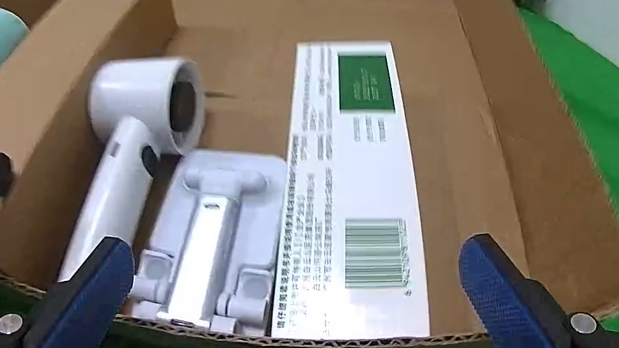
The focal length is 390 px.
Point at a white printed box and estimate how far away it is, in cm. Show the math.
Location: (352, 185)
Edge pixels: (285, 192), (417, 190)
Size in pixels = √((417 - 285)² + (192 - 190)²) = 132 px
True size ≈ 7.0 cm
Depth = focal length × true size / size in pixels = 390 × 7.0 / 132 = 20.7 cm
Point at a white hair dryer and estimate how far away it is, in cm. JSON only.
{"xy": [141, 141], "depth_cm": 20.6}
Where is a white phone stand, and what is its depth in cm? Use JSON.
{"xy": [218, 237], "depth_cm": 18.3}
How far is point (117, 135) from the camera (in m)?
0.204
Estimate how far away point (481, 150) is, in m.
0.238
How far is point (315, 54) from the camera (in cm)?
26.9
